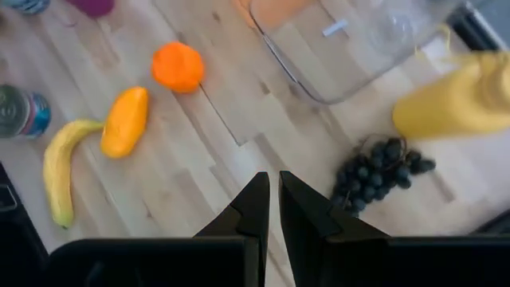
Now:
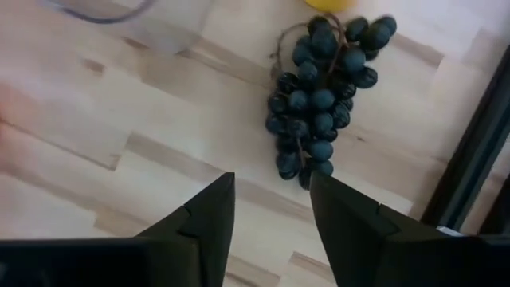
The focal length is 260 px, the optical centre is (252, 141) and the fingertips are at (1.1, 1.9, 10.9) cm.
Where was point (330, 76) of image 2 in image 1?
[386, 171]
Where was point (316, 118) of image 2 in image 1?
[366, 187]
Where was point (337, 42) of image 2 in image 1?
[399, 157]
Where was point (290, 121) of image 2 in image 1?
[351, 180]
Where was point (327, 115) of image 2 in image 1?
[373, 189]
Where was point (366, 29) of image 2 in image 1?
[417, 160]
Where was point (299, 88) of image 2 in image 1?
[366, 166]
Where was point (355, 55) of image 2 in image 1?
[405, 169]
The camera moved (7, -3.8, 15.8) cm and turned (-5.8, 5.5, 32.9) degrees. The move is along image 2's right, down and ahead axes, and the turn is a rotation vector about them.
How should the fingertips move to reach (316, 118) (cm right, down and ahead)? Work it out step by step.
Same point in image 1: (366, 187)
Lens distortion: small, but the parallax is too slight for a reliable depth
Depth ≈ 19.8 cm
Right of the camera = (x - centre x) × depth / focal length = (316 - 252) × 19.8 / 260 = 4.9 cm
Down from the camera = (y - centre y) × depth / focal length = (118 - 141) × 19.8 / 260 = -1.8 cm
From the fingertips = (right, down, depth) - fingertips = (4.9, -1.8, 19.8) - (1.1, 1.9, 10.9) = (3.8, -3.7, 8.9) cm
Would the fingertips close on that exact spot? no
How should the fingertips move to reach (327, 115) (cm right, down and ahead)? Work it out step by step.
Same point in image 1: (373, 189)
Lens distortion: small, but the parallax is too slight for a reliable depth
Depth ≈ 19.6 cm
Right of the camera = (x - centre x) × depth / focal length = (327 - 252) × 19.6 / 260 = 5.7 cm
Down from the camera = (y - centre y) × depth / focal length = (115 - 141) × 19.6 / 260 = -2.0 cm
From the fingertips = (right, down, depth) - fingertips = (5.7, -2.0, 19.6) - (1.1, 1.9, 10.9) = (4.6, -3.9, 8.7) cm
Would the fingertips close on that exact spot? no
